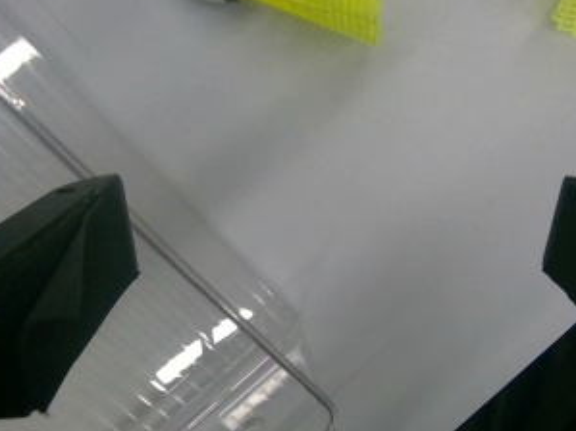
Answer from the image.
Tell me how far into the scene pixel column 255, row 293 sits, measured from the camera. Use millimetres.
around 208 millimetres
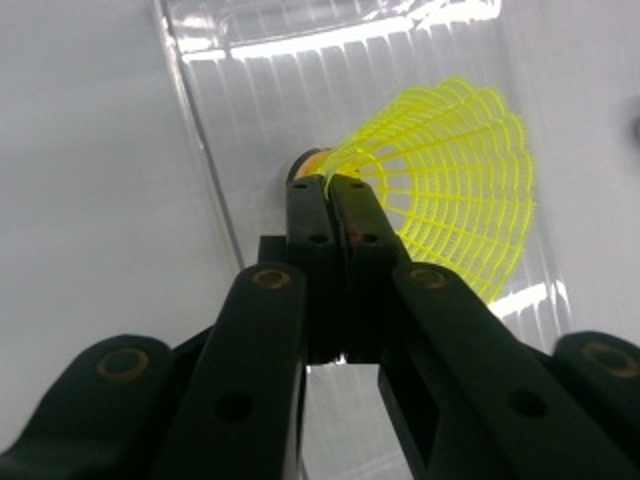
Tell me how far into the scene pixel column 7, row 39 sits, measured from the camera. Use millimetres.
around 145 millimetres
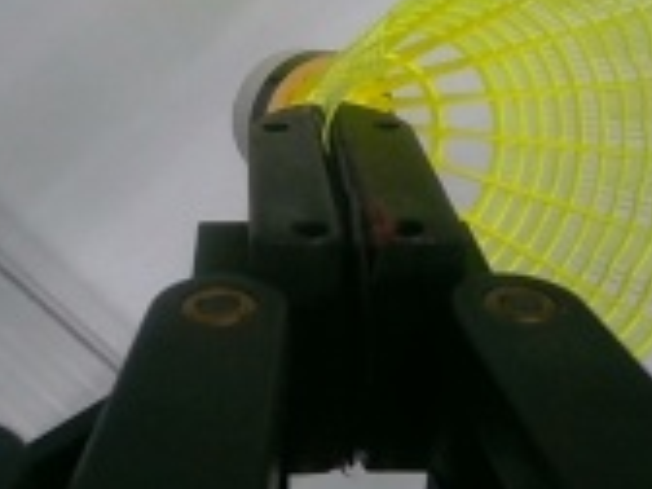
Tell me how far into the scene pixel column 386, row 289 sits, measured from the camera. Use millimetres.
around 89 millimetres
